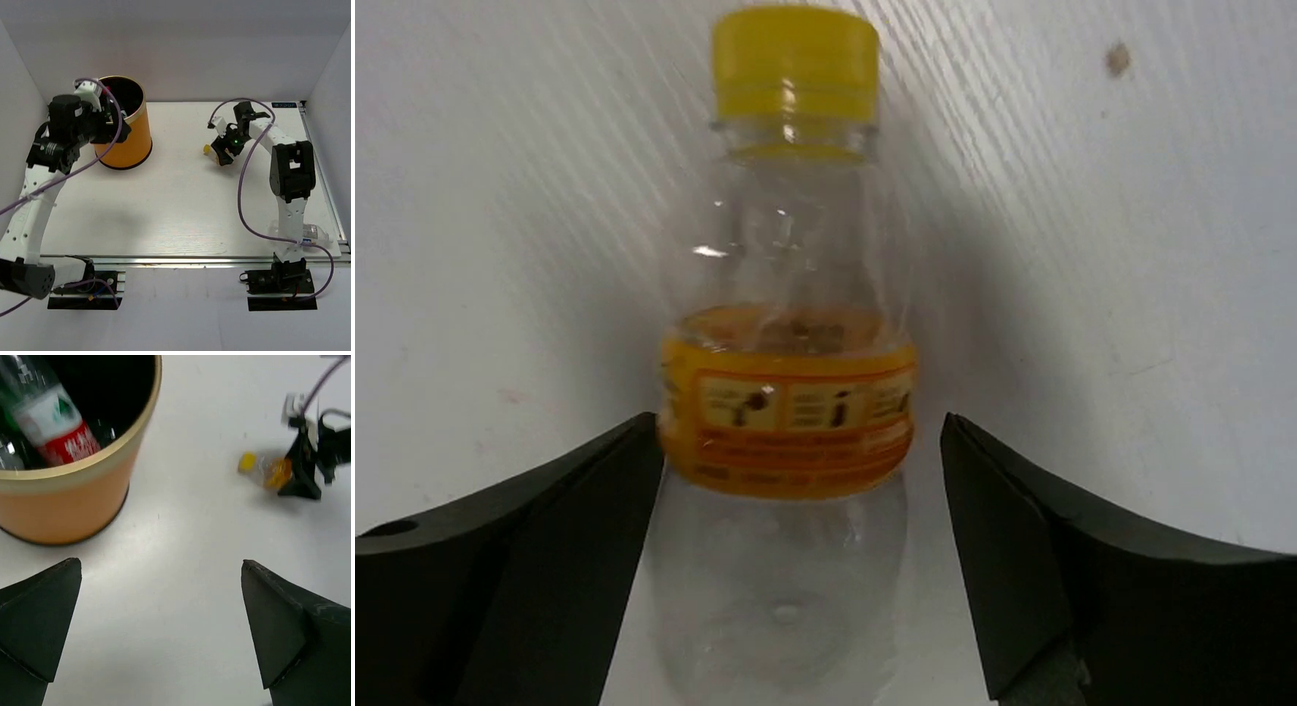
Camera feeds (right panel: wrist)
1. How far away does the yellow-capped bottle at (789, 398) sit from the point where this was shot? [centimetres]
10.2 centimetres
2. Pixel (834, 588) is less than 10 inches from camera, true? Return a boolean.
True
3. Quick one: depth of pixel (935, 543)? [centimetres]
17.6 centimetres
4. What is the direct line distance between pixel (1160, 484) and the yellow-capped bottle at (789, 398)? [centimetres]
12.1 centimetres
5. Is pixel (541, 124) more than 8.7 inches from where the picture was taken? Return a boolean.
False
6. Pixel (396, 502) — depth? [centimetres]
18.6 centimetres
